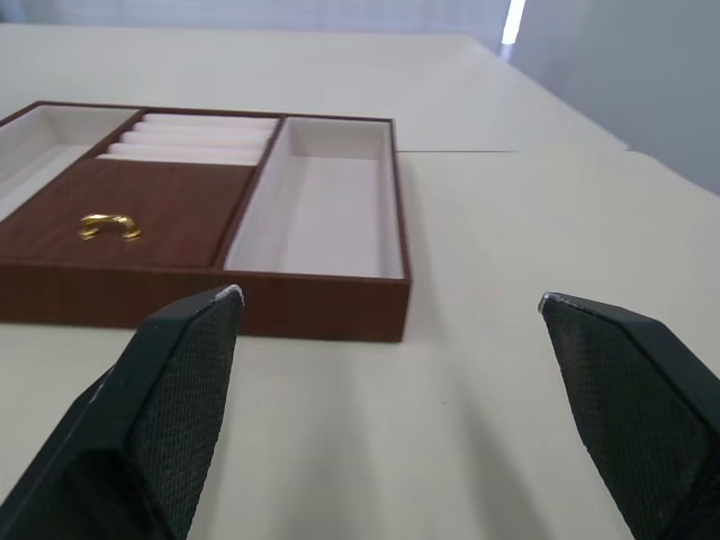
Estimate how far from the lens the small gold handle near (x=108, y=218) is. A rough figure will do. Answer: 16cm
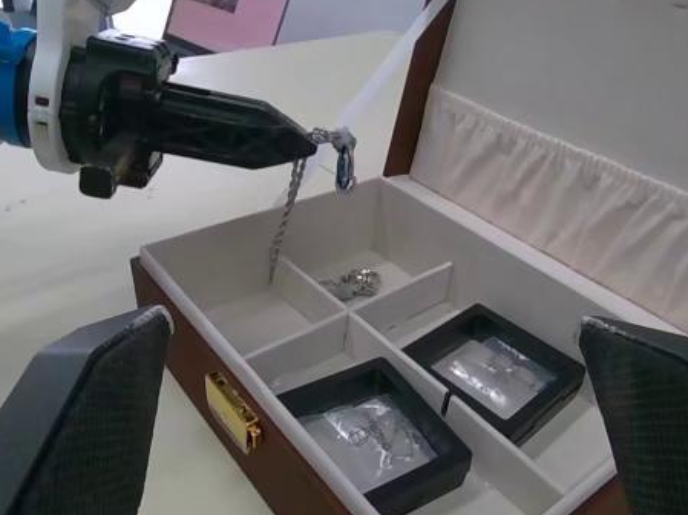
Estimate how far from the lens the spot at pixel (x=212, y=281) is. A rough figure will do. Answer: 33cm
